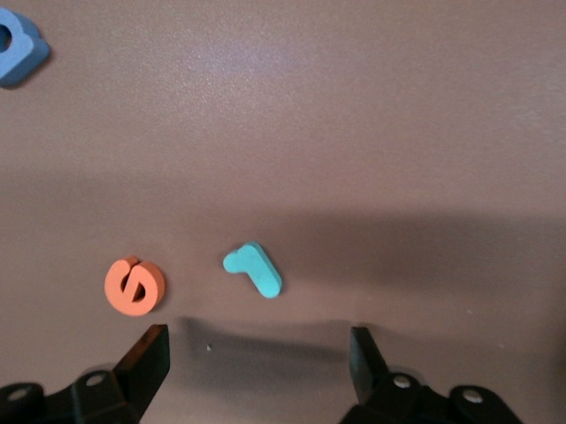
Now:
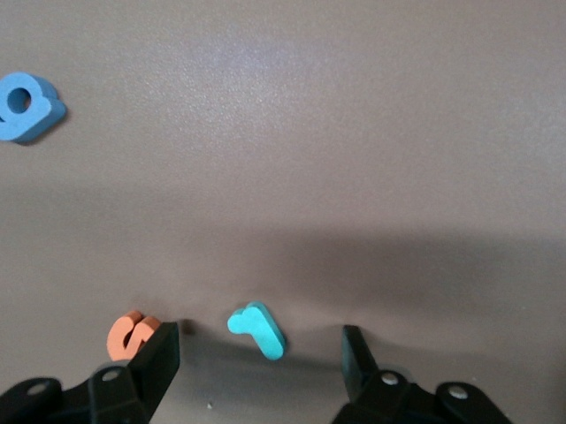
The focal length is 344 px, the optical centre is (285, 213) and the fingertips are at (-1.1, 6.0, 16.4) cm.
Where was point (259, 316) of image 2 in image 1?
[255, 254]
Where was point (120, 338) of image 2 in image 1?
[117, 282]
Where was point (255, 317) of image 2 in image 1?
[251, 256]
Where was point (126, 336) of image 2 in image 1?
[122, 279]
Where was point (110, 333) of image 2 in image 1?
[107, 277]
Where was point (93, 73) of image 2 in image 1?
[76, 10]
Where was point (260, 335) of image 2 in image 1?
[256, 273]
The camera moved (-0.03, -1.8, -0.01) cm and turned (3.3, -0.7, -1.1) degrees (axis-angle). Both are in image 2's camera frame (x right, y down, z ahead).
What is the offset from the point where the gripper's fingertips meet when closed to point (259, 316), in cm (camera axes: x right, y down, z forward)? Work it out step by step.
Same point in image 1: (255, 254)
Lens distortion: small
Corrected for the turn = (255, 254) rotated by (-3.3, 0.7, 1.1) degrees = (258, 274)
Shift in y = 274 - 316 = -42 px
Pixels from centre = 274 - 213 = 61 px
Depth = (focal length · move down - pixels from centre · move ahead) / shift = (344 · (-1.8) - 61 · (-0.01)) / (-42) = (-619.2 - (-0.61)) / (-42) = -618.59 / (-42) = 14.7 cm
Right of the camera = (x - centre x) · depth / focal length = (259 - 285) · 14.7 / 344 = -1.1 cm
Down from the camera = (y - centre y) · depth / focal length = (316 - 213) · 14.7 / 344 = 4.4 cm
From the fingertips = (right, down, depth) - fingertips = (-1.1, 4.4, 14.7) - (-1.1, 6.0, 16.4) = (0.0, -1.6, -1.7) cm
Would closing now pinch that exact spot? maybe
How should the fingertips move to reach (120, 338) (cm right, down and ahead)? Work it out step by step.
Same point in image 1: (117, 282)
Lens distortion: small
Corrected for the turn = (117, 282) rotated by (-3.3, 0.7, 1.1) degrees = (119, 299)
Shift in y = 299 - 338 = -39 px
Pixels from centre = 299 - 213 = 86 px
Depth = (focal length · move down - pixels from centre · move ahead) / shift = (344 · (-1.8) - 86 · (-0.01)) / (-39) = (-619.2 - (-0.86)) / (-39) = -618.34 / (-39) = 15.9 cm
Right of the camera = (x - centre x) · depth / focal length = (120 - 285) · 15.9 / 344 = -7.6 cm
Down from the camera = (y - centre y) · depth / focal length = (338 - 213) · 15.9 / 344 = 5.8 cm
From the fingertips = (right, down, depth) - fingertips = (-7.6, 5.8, 15.9) - (-1.1, 6.0, 16.4) = (-6.5, -0.2, -0.5) cm
Would closing now pinch that exact spot? no
